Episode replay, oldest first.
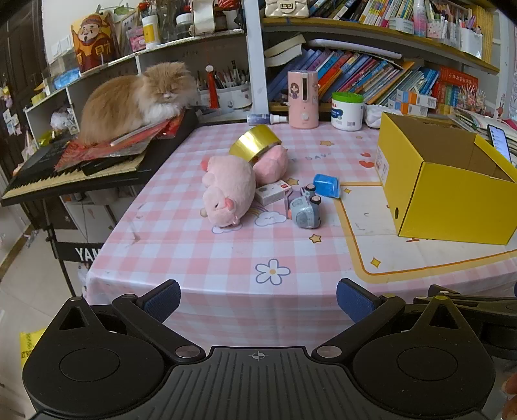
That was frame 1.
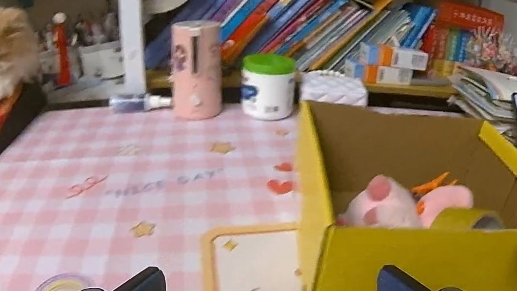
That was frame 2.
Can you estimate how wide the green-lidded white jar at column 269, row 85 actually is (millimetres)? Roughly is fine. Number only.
95
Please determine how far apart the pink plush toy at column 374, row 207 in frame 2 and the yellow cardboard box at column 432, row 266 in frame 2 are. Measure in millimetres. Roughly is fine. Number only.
101
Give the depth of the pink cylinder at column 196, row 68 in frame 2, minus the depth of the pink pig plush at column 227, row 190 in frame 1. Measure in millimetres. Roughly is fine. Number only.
256
